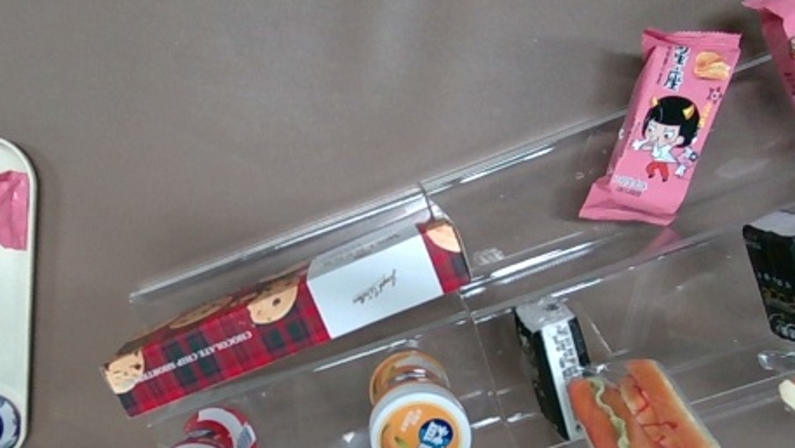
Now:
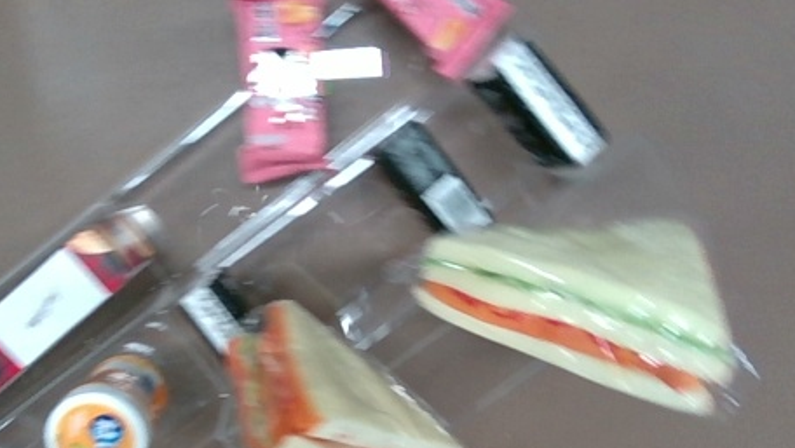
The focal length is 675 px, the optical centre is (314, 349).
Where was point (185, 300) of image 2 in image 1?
[542, 327]
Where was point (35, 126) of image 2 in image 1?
[371, 93]
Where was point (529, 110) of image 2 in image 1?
out of view
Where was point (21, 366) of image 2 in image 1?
[331, 336]
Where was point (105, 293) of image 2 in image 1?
[439, 291]
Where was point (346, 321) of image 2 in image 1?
hidden
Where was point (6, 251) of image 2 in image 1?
[295, 206]
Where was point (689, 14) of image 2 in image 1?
out of view
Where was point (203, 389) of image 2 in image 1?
hidden
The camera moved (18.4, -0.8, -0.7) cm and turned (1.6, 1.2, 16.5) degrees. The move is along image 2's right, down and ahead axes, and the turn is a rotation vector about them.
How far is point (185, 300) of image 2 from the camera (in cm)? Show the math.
In image 1: (542, 327)
Lens distortion: small
Corrected for the turn = (542, 327) rotated by (-1.6, -1.2, -16.5) degrees = (513, 284)
Disparity in x = 513 - 185 = 328 px
Pixels from centre = 513 - 314 = 199 px
Depth = (focal length * move right - pixels from centre * move ahead) / disparity = (675 * 18.4 - 199 * (-0.7)) / 328 = (12420 - (-139.3)) / 328 = 12559.3 / 328 = 38.3 cm
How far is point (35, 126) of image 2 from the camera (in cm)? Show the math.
In image 1: (371, 93)
Lens distortion: small
Corrected for the turn = (371, 93) rotated by (-1.6, -1.2, -16.5) degrees = (285, 111)
Disparity in x = 285 - 35 = 250 px
Pixels from centre = 285 - 314 = -29 px
Depth = (focal length * move right - pixels from centre * move ahead) / disparity = (675 * 18.4 - (-29) * (-0.7)) / 250 = (12420 - 20.3) / 250 = 12399.7 / 250 = 49.6 cm
